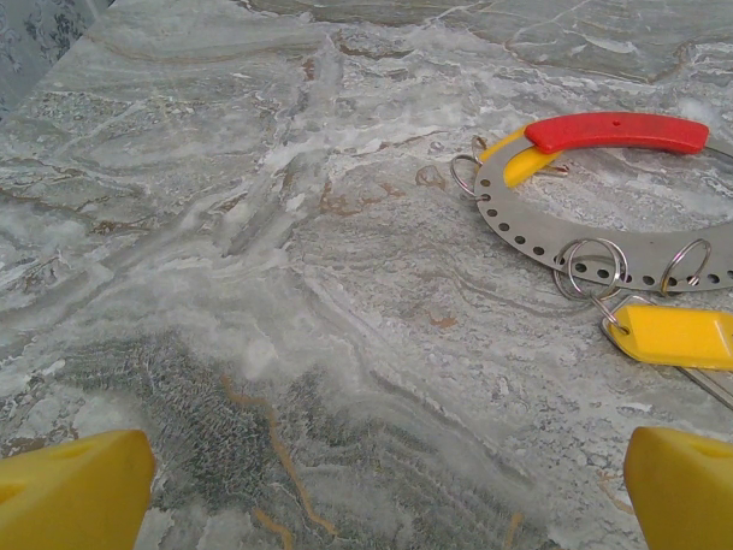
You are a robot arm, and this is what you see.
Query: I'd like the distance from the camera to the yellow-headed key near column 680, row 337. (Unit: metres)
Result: 0.153 metres
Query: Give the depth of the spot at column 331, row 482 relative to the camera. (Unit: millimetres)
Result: 138 millimetres
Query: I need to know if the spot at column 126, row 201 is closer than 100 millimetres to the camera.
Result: No
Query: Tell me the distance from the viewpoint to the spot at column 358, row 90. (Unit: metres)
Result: 0.259 metres
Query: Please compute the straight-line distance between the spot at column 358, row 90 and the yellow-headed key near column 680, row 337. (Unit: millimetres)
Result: 195 millimetres
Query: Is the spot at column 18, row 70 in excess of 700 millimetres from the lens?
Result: No
